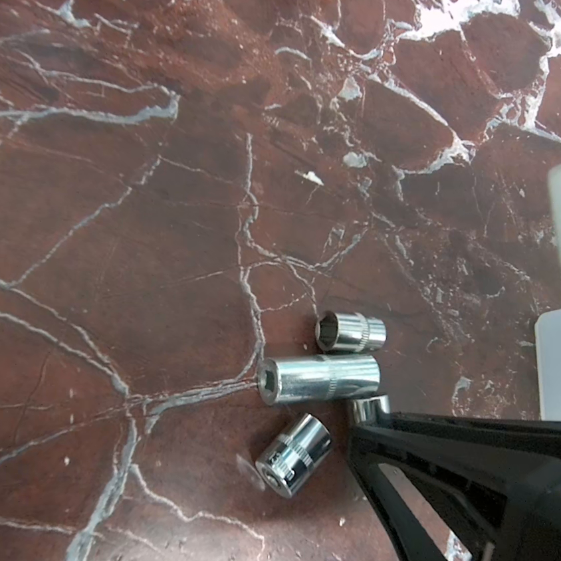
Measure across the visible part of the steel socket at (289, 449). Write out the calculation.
Real size: about 1.7 cm
Endpoints: (276, 437), (313, 471)
Size in the image = sqrt((313 - 276)^2 + (471 - 437)^2) = 50 px
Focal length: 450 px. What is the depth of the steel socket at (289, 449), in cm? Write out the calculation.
Depth = focal length * real size / size in the image = 450 * 1.7 / 50 = 15.3 cm
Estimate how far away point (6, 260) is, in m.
0.142
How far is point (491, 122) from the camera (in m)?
0.251
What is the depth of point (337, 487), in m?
0.186
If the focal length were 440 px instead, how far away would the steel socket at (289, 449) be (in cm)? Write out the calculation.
Depth = focal length * real size / size in the image = 440 * 1.7 / 50 = 15.0 cm
